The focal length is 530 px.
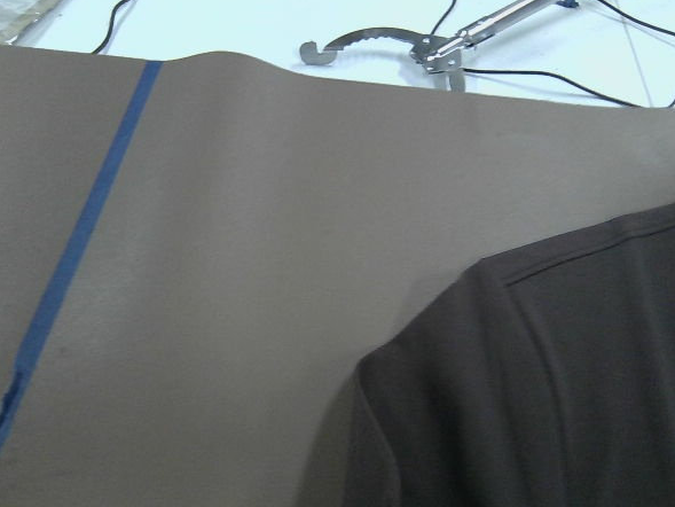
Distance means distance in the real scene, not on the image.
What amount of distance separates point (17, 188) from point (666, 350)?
13.11 inches

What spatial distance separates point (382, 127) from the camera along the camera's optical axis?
318 millimetres

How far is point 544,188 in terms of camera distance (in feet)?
0.98

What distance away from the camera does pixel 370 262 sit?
267mm

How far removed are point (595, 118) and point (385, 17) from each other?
0.30 metres

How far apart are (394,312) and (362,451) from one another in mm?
67

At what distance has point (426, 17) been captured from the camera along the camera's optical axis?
1.837 feet

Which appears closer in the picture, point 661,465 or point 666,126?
point 661,465

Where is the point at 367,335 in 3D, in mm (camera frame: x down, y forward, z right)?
(38, 245, 14)

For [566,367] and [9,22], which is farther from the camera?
[9,22]

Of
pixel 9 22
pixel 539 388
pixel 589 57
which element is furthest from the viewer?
pixel 589 57

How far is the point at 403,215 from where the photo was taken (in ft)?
0.93

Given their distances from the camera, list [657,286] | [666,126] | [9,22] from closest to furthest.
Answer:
[657,286]
[666,126]
[9,22]

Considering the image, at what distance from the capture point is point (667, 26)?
575 mm

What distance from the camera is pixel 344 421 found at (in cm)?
22.3

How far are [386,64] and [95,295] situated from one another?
364mm

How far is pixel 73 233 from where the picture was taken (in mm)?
268

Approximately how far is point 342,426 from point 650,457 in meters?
0.13

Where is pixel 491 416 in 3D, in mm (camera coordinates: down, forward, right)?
(70, 227, 66)

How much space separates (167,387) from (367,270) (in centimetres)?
10.6

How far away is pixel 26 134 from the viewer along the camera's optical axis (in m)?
0.30

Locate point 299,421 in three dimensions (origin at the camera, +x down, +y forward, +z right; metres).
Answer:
(0.070, 0.222, -0.016)

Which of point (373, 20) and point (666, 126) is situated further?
point (373, 20)
